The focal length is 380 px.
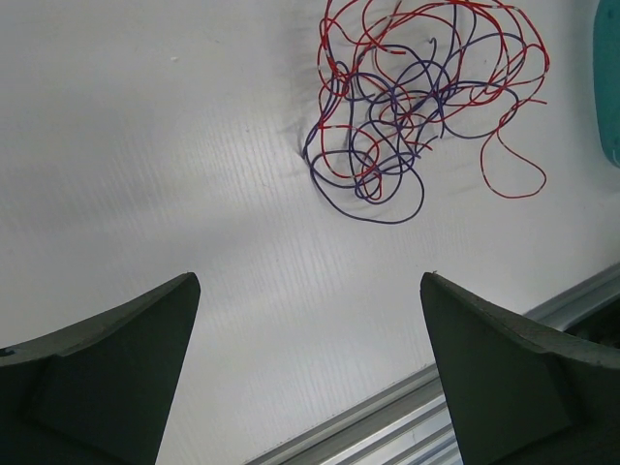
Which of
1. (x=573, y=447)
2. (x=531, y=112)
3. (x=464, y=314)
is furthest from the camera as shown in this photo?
(x=531, y=112)

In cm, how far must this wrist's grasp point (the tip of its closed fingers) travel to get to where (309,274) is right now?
15.1

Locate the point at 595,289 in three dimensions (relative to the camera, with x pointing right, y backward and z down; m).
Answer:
(0.352, -0.438, 0.052)

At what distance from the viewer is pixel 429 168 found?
1.049 feet

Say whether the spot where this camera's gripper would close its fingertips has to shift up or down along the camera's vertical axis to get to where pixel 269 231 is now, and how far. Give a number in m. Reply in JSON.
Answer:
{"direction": "up", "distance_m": 0.027}

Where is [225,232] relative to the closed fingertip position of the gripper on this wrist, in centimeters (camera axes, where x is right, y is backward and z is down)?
(-5.2, -12.1, -2.5)

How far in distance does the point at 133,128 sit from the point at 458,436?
23.7 cm

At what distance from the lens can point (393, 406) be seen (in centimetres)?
36.1

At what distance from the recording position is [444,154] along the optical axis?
322 mm

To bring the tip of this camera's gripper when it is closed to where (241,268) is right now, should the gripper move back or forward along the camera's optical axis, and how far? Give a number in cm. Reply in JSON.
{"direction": "forward", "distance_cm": 13.1}

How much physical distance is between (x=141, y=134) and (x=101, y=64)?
45 mm

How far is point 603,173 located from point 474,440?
0.433 meters

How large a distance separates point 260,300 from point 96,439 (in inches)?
8.19

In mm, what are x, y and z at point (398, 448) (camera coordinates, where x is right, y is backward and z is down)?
(98, -373, 201)

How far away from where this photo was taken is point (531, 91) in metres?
0.342

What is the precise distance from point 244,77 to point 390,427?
1.097 ft

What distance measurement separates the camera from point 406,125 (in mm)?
304

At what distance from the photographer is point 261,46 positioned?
254mm

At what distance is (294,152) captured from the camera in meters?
0.277

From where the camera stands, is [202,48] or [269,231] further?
[269,231]

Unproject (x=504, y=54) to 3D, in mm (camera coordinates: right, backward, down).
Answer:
(180, -323, -167)

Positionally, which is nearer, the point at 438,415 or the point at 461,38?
the point at 461,38

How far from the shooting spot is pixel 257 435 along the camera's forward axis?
31.6cm

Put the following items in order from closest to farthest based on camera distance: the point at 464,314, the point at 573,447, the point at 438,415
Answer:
1. the point at 573,447
2. the point at 464,314
3. the point at 438,415

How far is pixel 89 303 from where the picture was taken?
25.0 centimetres

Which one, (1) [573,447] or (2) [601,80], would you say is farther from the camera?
(2) [601,80]

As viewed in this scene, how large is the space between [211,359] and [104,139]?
16.9 cm
